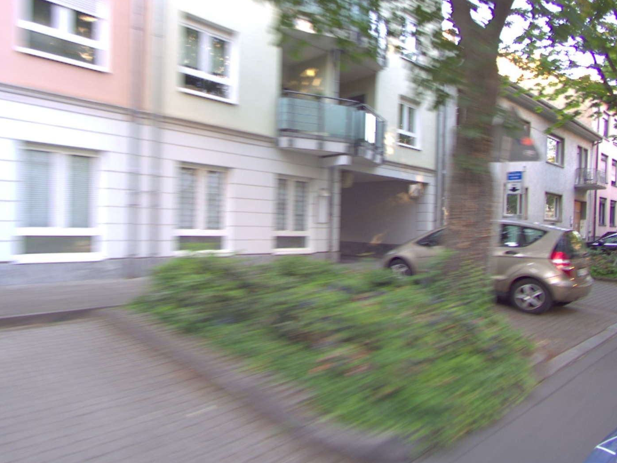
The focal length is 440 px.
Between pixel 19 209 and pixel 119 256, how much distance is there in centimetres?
192

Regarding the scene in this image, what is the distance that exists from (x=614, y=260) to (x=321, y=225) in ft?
28.6

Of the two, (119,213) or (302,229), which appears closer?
(119,213)

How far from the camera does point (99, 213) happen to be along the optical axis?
800 cm

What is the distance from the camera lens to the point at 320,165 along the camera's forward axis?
12.2 m

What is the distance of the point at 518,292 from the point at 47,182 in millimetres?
8629

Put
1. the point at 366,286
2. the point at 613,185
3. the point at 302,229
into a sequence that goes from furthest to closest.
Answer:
1. the point at 613,185
2. the point at 302,229
3. the point at 366,286

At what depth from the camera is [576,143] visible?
2900cm

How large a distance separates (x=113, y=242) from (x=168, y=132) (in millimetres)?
2458

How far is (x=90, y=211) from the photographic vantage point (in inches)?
313

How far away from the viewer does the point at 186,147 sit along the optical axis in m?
9.14

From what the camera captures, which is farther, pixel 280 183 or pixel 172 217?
pixel 280 183

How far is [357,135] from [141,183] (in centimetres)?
612

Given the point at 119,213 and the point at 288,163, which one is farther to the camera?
the point at 288,163

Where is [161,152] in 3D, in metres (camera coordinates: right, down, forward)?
(-3.02, -1.55, 8.74)

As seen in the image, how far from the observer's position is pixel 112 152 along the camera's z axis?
798cm

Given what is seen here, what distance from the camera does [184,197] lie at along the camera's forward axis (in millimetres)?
9384

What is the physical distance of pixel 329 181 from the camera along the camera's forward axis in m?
12.5

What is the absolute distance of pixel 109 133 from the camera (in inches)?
312

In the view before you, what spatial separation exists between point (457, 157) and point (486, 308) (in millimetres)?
4169

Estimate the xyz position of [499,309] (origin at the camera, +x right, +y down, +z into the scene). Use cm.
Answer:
(331, 131, 821)

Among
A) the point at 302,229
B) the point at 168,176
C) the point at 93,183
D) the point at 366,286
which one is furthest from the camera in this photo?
the point at 302,229

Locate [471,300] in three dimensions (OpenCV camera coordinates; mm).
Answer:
(3099, 1269, 8926)
